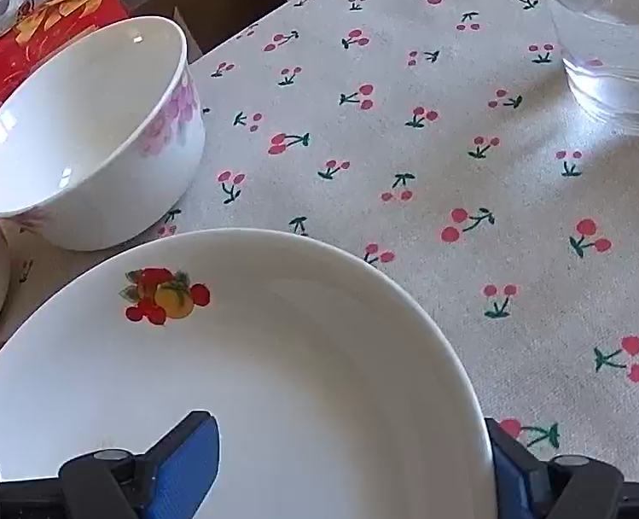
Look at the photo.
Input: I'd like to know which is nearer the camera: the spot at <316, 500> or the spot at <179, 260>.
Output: It's the spot at <316, 500>.
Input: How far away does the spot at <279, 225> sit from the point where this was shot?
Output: It's roughly 23.5 cm from the lens.
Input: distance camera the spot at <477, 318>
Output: Estimated at 18.5 cm.
